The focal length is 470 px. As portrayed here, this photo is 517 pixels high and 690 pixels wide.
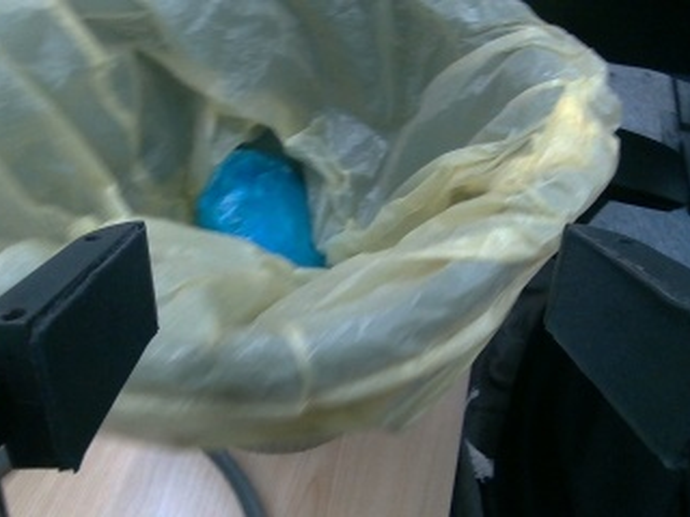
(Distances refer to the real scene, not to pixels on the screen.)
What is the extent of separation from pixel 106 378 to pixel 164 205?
230 mm

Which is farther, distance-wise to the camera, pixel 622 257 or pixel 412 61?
pixel 412 61

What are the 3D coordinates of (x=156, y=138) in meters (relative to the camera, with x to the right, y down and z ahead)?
(-0.114, -0.072, 0.276)

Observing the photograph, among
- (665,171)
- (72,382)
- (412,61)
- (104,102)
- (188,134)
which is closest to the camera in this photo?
(72,382)

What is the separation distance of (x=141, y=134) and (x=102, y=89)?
0.034 meters

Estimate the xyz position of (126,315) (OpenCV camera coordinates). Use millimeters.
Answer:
(-40, 11, 84)

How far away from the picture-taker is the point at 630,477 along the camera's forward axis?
0.329 meters

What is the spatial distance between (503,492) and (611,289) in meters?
0.351

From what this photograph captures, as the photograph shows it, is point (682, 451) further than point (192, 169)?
No

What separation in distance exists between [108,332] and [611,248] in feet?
0.289

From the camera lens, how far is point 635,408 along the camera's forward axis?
7.7 centimetres

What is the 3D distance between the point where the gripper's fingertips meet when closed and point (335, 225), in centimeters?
18.7

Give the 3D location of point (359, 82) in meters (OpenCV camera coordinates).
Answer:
(0.008, -0.104, 0.278)

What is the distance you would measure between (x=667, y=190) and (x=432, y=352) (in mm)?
413

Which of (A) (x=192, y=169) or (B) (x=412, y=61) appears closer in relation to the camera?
(B) (x=412, y=61)

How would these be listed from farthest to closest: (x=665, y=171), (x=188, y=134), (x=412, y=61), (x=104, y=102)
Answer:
(x=665, y=171), (x=188, y=134), (x=412, y=61), (x=104, y=102)

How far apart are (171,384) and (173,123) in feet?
0.650

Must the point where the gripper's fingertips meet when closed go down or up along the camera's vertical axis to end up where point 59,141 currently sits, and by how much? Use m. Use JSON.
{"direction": "up", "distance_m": 0.052}

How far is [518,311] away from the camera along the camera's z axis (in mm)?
422

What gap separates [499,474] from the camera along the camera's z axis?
1.247 ft

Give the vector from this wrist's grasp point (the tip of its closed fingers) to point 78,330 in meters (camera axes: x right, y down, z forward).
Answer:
(-0.041, 0.016, -0.038)

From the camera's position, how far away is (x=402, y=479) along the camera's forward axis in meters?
0.350

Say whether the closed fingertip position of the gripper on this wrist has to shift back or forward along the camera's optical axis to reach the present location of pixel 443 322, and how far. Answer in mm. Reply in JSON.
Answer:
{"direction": "forward", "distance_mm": 37}

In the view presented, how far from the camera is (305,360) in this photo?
134mm

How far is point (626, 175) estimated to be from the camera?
1.480ft

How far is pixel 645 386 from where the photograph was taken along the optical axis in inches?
2.97

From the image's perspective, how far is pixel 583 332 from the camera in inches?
3.48
